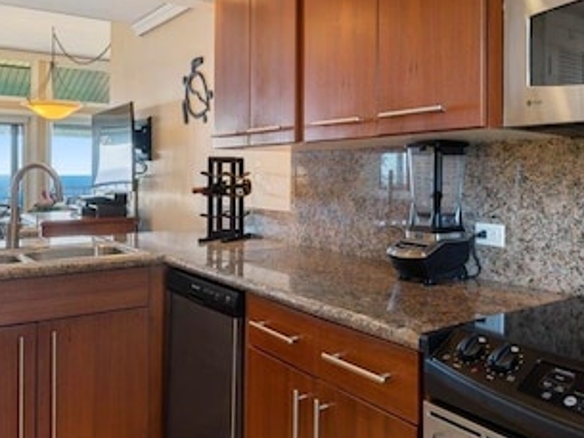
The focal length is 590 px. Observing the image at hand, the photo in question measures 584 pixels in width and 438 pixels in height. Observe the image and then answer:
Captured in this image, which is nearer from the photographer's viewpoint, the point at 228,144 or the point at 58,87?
the point at 228,144

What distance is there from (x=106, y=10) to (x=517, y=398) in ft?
12.7

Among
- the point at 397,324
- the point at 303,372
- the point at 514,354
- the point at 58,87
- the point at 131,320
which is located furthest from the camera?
the point at 58,87

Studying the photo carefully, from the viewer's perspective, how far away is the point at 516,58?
134 centimetres

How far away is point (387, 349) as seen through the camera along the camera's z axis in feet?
4.57

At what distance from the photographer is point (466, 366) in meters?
1.18

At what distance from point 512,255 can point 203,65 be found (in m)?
2.48

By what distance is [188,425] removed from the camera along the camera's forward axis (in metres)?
2.40

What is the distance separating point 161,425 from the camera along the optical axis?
2628 mm

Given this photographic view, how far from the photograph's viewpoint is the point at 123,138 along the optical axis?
482 centimetres

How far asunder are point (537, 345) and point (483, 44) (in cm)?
75

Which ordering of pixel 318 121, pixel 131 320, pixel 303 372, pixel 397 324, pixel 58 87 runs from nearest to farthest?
pixel 397 324
pixel 303 372
pixel 318 121
pixel 131 320
pixel 58 87

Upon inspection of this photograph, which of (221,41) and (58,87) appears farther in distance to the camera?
(58,87)

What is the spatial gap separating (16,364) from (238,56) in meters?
1.45

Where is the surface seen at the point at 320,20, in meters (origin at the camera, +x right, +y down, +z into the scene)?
(0.11, -0.71, 2.07)

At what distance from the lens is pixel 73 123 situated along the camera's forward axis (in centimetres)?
838

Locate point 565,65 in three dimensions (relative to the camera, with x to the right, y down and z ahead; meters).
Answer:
(0.62, -0.34, 1.24)

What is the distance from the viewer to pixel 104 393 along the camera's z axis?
2.51m

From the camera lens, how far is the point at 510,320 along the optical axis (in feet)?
4.45

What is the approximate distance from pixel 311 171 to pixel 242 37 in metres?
0.68

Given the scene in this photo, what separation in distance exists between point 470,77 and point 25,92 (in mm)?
7334

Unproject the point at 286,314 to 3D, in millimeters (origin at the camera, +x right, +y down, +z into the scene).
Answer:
(-6, 276, 1787)
